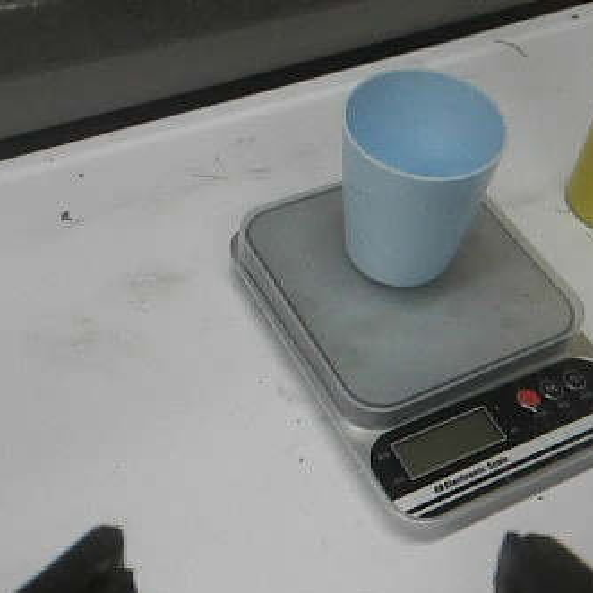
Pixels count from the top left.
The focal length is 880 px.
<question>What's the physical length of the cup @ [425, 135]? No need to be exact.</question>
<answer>Approximately 4 inches.</answer>
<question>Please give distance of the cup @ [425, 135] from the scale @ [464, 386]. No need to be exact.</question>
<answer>Approximately 5 inches.</answer>
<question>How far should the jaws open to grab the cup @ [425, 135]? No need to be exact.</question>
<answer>Approximately 3 inches.</answer>
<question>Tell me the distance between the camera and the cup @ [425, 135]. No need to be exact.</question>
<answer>Approximately 17 inches.</answer>
